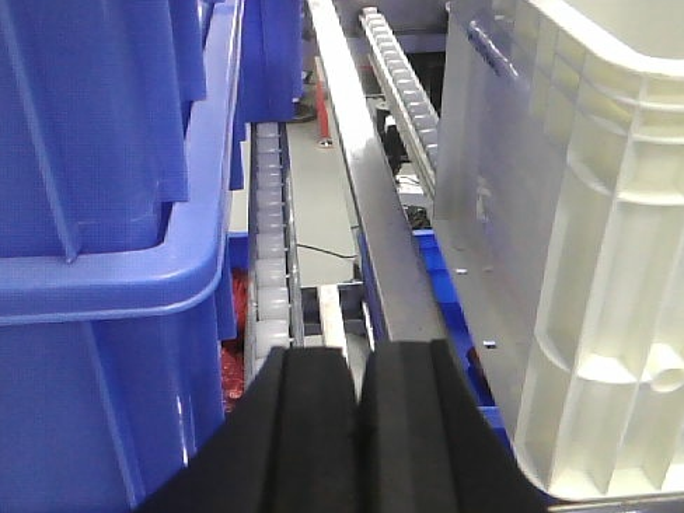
Q: Is the surface at <342, 439> or is the surface at <524, 380> the farther one from the camera?
A: Between the surface at <524, 380> and the surface at <342, 439>, the one that lies farther from the camera is the surface at <524, 380>.
Q: please estimate depth for the surface at <445, 383>
Round it.
A: The surface at <445, 383> has a depth from the camera of 10 cm.
Q: The surface at <463, 70> nearer to the lens than the surface at <188, 174>?
A: no
Q: Work out how far the surface at <533, 2> is from the surface at <320, 3>. Round it.
A: Straight-line distance, the surface at <533, 2> to the surface at <320, 3>: 84 cm.
